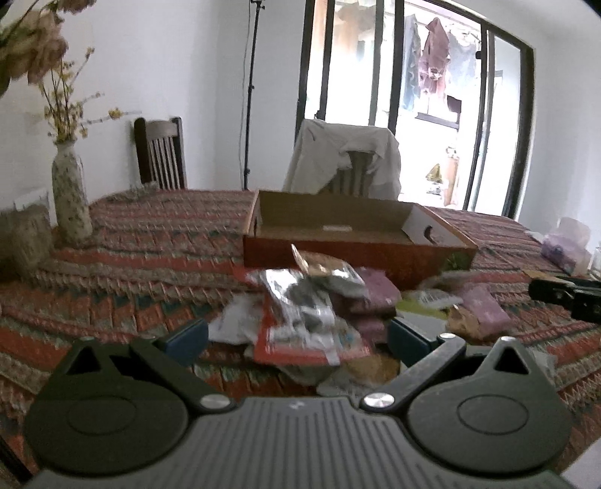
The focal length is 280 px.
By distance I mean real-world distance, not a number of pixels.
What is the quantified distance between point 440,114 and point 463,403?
4305mm

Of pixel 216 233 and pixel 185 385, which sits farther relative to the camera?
pixel 216 233

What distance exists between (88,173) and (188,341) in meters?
0.736

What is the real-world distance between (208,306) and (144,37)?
0.980 meters

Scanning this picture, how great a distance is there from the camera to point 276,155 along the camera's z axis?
1969mm

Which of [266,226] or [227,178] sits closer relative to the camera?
[266,226]

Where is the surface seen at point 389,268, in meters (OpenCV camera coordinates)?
(0.117, 0.023, 0.350)

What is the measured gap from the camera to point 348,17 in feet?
6.205

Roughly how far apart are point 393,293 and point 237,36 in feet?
6.840

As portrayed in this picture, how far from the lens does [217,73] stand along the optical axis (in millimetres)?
1638

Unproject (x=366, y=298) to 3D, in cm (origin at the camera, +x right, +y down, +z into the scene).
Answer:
(6.4, 4.5, 25.7)

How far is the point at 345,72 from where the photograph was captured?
74.17 inches

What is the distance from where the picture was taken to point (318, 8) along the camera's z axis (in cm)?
159.8

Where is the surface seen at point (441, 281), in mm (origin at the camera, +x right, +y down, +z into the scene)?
(180, 39, 320)

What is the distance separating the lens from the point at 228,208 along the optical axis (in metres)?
0.627

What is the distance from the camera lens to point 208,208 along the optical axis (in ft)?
2.048

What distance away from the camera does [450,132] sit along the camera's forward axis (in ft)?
11.485

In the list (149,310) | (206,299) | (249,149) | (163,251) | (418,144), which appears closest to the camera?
(149,310)

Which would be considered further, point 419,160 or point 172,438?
point 419,160

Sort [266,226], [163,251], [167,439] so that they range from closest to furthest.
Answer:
[167,439], [163,251], [266,226]

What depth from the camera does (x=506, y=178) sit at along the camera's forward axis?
7.402 ft

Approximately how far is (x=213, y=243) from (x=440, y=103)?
151.68 inches

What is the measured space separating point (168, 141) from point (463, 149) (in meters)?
3.950
